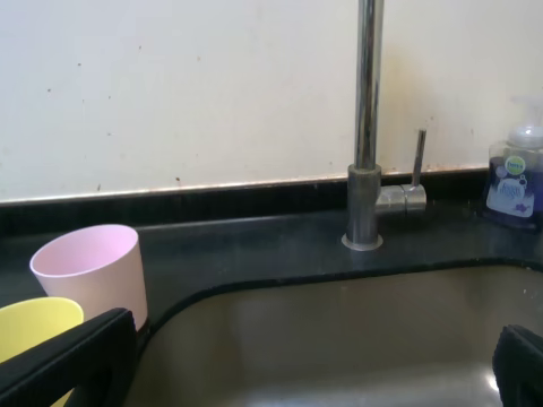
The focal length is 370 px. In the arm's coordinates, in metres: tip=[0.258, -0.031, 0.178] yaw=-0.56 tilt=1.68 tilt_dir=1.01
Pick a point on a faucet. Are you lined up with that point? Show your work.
Faucet: pixel (364, 124)
Spot straight below the gripper: below the picture
Offset right in the picture ≈ 0.024 m
Offset up in the picture ≈ 0.267 m
Picture right, in the arm's axes = (cos(yaw), sin(yaw)) = (cos(-0.56), sin(-0.56)) = (0.847, -0.531)
Picture up, in the arm's axes = (-sin(yaw), cos(yaw)) = (0.531, 0.847)
Move = offset right × picture right + offset up × picture up = 0.024 × (0.847, -0.531) + 0.267 × (0.531, 0.847) = (0.162, 0.213) m
Target = tip + move = (0.258, -0.031) + (0.162, 0.213) = (0.420, 0.182) m
Length of the move = √(0.162² + 0.213²) = 0.268 m
Lined up (within 0.02 m)? 0.268 ≥ 0.02, so no
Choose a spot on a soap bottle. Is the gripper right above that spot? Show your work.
Soap bottle: pixel (520, 170)
Spot straight below the gripper: below the picture
Offset right in the picture ≈ 0.183 m
Offset up in the picture ≈ 0.292 m
Picture right, in the arm's axes = (cos(yaw), sin(yaw)) = (cos(-0.56), sin(-0.56)) = (0.847, -0.531)
Picture up, in the arm's axes = (-sin(yaw), cos(yaw)) = (0.531, 0.847)
Move = offset right × picture right + offset up × picture up = 0.183 × (0.847, -0.531) + 0.292 × (0.531, 0.847) = (0.310, 0.150) m
Target = tip + move = (0.258, -0.031) + (0.310, 0.150) = (0.568, 0.119) m
Length of the move = √(0.310² + 0.150²) = 0.344 m
Lined up (within 0.02 m)? 0.344 ≥ 0.02, so no
